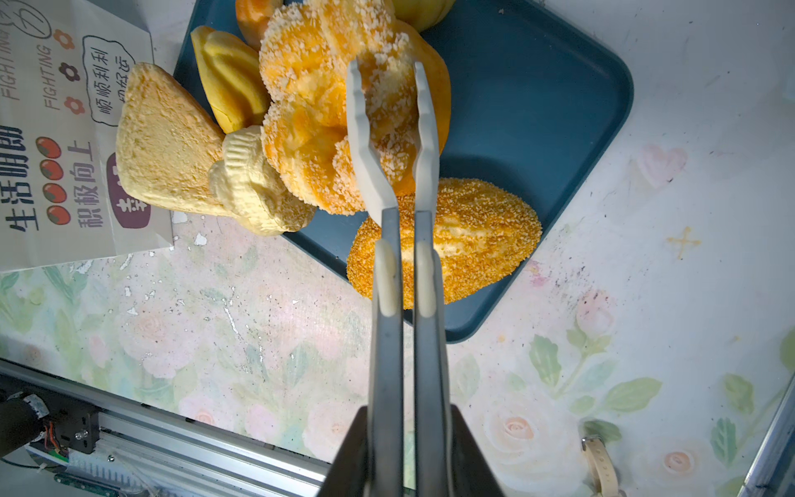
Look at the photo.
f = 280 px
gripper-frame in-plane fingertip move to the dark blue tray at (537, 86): 11.6 cm to the right, then 10.4 cm up
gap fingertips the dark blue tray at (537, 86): 26.1 cm
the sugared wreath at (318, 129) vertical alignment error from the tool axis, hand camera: 7.8 cm up
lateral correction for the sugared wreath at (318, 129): 4.6 cm to the left
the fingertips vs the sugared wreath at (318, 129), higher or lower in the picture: lower
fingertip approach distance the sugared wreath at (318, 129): 11.0 cm
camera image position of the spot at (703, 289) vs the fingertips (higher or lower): higher
